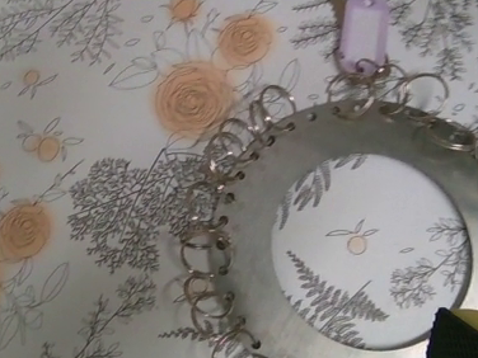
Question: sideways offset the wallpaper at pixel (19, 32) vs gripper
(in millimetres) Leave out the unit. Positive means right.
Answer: -95

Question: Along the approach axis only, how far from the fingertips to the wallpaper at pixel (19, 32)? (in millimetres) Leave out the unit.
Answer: 207

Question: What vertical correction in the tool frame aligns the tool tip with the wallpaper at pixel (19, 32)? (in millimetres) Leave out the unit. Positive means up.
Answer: 13

